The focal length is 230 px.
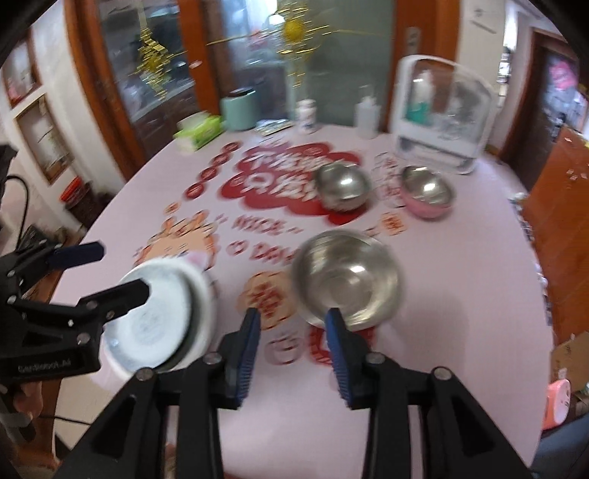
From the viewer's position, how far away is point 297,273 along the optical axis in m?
0.307

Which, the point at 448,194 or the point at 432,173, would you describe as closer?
the point at 448,194

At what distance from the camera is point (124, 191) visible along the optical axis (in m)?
0.554

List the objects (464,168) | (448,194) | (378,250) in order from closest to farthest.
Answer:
(378,250)
(448,194)
(464,168)

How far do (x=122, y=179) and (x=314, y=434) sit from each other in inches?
65.17

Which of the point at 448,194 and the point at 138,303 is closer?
the point at 138,303

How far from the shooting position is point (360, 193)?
1.332 ft

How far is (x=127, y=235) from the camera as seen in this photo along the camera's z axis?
0.437m

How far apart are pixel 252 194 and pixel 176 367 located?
14.26 inches

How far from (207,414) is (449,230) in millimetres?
491

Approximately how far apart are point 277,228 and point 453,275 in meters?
0.331

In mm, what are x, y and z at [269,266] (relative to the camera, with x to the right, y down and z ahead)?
(-41, 43, 368)

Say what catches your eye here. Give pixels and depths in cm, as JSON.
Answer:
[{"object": "stacked plates", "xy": [158, 322], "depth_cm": 29.4}, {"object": "large steel bowl", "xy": [346, 276], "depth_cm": 34.3}, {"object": "small steel bowl", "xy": [342, 183], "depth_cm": 43.6}, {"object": "pink bowl", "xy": [425, 190], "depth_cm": 41.6}]

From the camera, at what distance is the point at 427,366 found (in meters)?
0.249

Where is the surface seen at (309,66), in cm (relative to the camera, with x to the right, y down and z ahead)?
(4.9, -55.2, 58.7)

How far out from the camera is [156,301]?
31.6 centimetres

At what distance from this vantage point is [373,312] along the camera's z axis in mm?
288

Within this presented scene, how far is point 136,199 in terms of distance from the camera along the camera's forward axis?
51.6 cm
